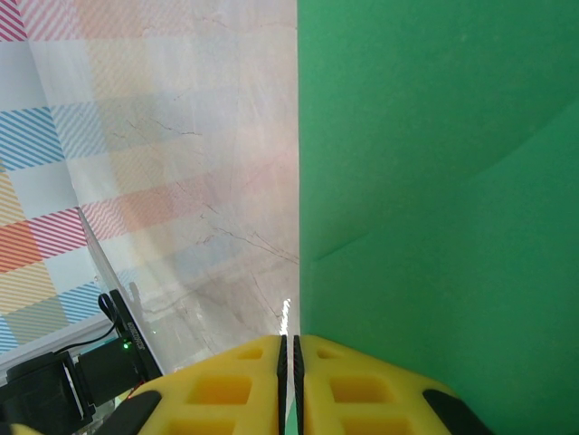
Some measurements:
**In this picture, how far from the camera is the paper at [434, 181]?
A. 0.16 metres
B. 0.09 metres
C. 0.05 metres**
C.

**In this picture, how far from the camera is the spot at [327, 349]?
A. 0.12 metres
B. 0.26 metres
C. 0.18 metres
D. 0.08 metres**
D.

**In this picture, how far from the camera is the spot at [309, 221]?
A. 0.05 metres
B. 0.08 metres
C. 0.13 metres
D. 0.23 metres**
B.

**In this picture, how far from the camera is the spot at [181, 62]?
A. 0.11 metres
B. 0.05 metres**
A.

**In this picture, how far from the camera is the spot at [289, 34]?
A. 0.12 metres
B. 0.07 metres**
B.

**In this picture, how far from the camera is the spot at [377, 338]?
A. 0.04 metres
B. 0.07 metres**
B.

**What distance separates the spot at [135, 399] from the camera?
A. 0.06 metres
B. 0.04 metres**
A.

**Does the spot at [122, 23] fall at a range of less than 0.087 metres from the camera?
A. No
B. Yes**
A.

